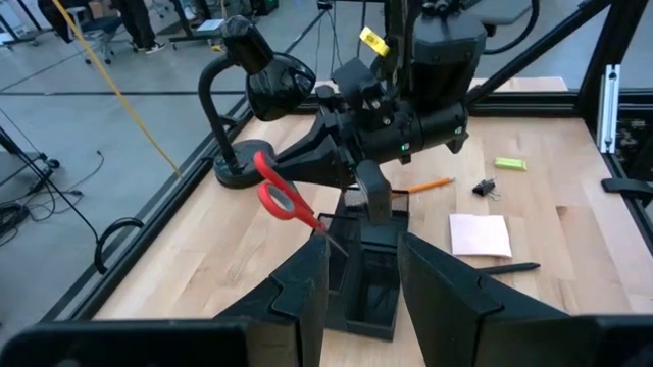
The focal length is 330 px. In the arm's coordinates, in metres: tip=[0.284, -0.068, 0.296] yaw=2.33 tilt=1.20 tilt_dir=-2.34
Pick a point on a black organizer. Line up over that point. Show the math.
Black organizer: at (363, 274)
Spot straight below the gripper: below the picture
Gap right in the picture ≈ 0.006 m
Gap up in the picture ≈ 0.186 m
Picture right, in the arm's axes = (cos(yaw), sin(yaw)) = (cos(2.33), sin(2.33)) = (-0.688, 0.725)
Picture up, in the arm's axes = (-sin(yaw), cos(yaw)) = (-0.725, -0.688)
Move = gap right × picture right + gap up × picture up = 0.006 × (-0.688, 0.725) + 0.186 × (-0.725, -0.688) = (-0.139, -0.124) m
Target = tip + move = (0.284, -0.068) + (-0.139, -0.124) = (0.145, -0.192) m
Distance to move = √((-0.139)² + (-0.124)²) = 0.186 m
Lined up before moving (within 0.02 m)? 0.186 ≥ 0.02, so no
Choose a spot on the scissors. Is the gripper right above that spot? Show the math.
Scissors: at (282, 200)
Spot straight below the gripper: below the picture
Gap right in the picture ≈ -0.068 m
Gap up in the picture ≈ 0.157 m
Picture right, in the arm's axes = (cos(yaw), sin(yaw)) = (cos(2.33), sin(2.33)) = (-0.688, 0.725)
Picture up, in the arm's axes = (-sin(yaw), cos(yaw)) = (-0.725, -0.688)
Move = gap right × picture right + gap up × picture up = -0.068 × (-0.688, 0.725) + 0.157 × (-0.725, -0.688) = (-0.067, -0.157) m
Target = tip + move = (0.284, -0.068) + (-0.067, -0.157) = (0.217, -0.225) m
Distance to move = √((-0.067)² + (-0.157)²) = 0.171 m
Lined up (within 0.02 m)? 0.171 ≥ 0.02, so no
